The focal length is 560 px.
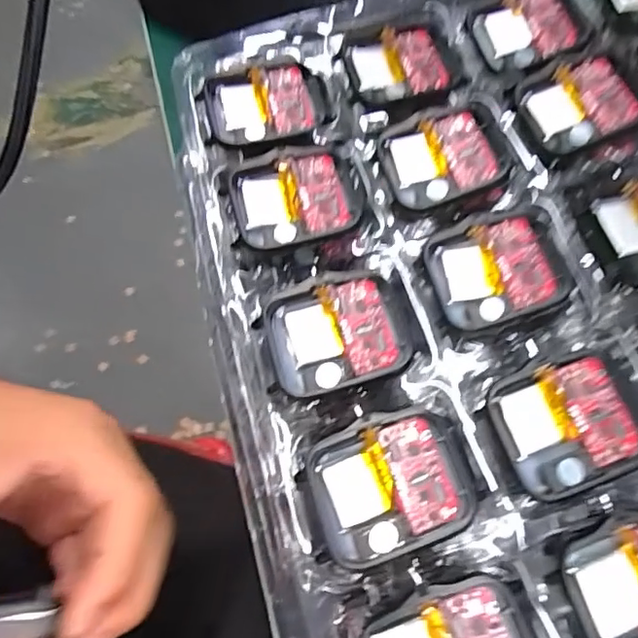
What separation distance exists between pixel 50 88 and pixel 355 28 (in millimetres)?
1255

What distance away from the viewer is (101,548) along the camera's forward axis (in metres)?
0.198

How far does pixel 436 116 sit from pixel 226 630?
0.272m

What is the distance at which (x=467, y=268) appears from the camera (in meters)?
0.184

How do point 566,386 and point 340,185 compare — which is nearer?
point 566,386

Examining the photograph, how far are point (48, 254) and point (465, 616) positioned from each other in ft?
3.765

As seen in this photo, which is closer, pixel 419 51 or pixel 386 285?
pixel 386 285

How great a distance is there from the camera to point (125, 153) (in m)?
1.200

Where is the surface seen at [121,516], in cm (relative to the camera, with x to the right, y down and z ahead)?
(-6.6, 6.7, 20.4)

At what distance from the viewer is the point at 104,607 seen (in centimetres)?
19.5

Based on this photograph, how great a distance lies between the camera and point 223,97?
22.3cm

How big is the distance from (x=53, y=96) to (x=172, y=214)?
42.0 centimetres

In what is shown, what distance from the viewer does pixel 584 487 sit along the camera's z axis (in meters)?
0.150

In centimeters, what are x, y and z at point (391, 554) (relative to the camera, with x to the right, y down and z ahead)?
(2.0, 6.3, 15.2)

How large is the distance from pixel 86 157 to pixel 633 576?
1275 mm

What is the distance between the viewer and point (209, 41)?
0.226 m

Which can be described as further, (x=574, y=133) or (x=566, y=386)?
(x=574, y=133)

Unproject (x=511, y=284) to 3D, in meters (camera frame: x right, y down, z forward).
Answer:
(0.064, -0.011, 0.178)

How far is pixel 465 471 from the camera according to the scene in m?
0.159

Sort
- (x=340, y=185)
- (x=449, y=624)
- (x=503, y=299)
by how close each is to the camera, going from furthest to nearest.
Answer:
(x=340, y=185) > (x=503, y=299) > (x=449, y=624)

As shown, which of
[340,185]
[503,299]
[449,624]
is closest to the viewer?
[449,624]

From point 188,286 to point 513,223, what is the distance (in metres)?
0.958

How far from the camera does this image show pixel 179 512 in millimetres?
424
